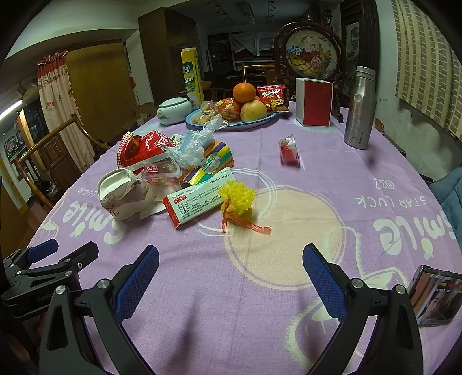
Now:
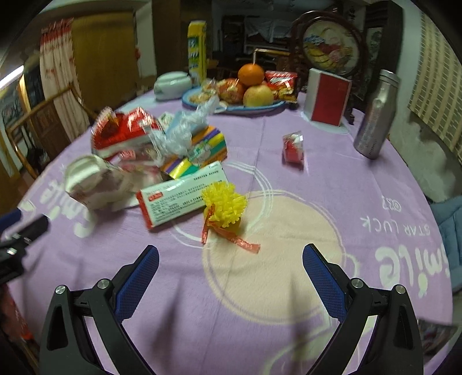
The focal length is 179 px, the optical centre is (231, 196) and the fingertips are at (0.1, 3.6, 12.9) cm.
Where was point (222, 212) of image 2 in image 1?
[237, 200]
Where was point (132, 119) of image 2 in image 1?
[149, 140]
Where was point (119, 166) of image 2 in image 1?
[144, 179]
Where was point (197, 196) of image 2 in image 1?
[214, 195]
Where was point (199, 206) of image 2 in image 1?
[216, 203]
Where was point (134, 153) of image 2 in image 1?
[157, 167]
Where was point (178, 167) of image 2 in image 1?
[194, 176]
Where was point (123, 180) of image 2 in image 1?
[148, 190]
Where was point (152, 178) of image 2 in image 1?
[172, 189]
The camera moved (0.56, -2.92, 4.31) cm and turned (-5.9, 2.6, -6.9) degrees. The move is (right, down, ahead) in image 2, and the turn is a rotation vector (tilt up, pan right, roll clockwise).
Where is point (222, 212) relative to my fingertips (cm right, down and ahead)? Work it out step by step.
Match in image 1: (237, 200)
Lens distortion: small
With the camera's turn undone = (237, 200) rotated by (5.9, -2.6, 6.9) degrees = (229, 182)
Parallax in y = 182 - 212 = -30 px
Pixels from centre = 182 - 196 = -14 px
Depth = (focal length * move down - pixels from centre * move ahead) / parallax = (179 * (-2.92) - (-14) * 4.31) / (-30) = (-522.68 - (-60.34)) / (-30) = -462.34 / (-30) = 15.4 cm
Right of the camera = (x - centre x) * depth / focal length = (222 - 231) * 15.4 / 179 = -0.8 cm
Down from the camera = (y - centre y) * depth / focal length = (212 - 196) * 15.4 / 179 = 1.4 cm
From the fingertips = (right, down, depth) - fingertips = (-0.8, 1.4, 15.4) - (0.1, 3.6, 12.9) = (-0.9, -2.2, 2.5) cm
Would closing now pinch that exact spot? no
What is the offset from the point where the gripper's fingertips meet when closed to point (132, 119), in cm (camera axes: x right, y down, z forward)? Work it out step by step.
Match in image 1: (149, 140)
Lens distortion: too large to triangulate
Depth by eye: about 22.2 cm
Right of the camera: about -15.1 cm
Down from the camera: about -11.7 cm
From the fingertips = (right, down, depth) - fingertips = (-15.1, -11.7, 22.2) - (0.1, 3.6, 12.9) = (-15.2, -15.3, 9.3) cm
Would closing now pinch that exact spot? no
